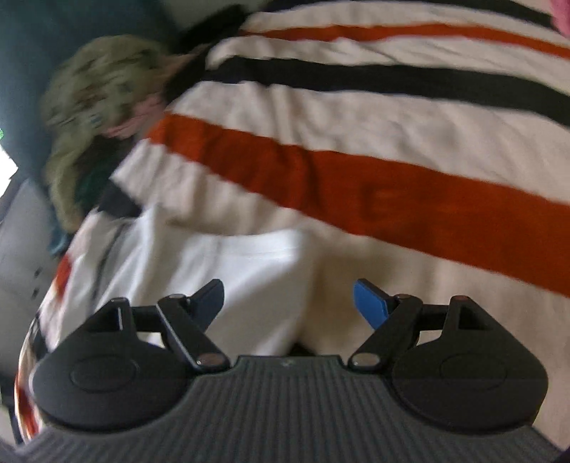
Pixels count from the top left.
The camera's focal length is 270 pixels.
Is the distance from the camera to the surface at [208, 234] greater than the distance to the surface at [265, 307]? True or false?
true
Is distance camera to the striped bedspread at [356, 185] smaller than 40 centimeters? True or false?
true
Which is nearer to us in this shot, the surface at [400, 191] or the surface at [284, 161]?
the surface at [400, 191]
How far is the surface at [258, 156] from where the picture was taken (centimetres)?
roughly 33.9 centimeters
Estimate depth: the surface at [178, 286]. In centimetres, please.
roughly 26.0 centimeters
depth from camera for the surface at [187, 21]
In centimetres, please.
roughly 132.9 centimeters
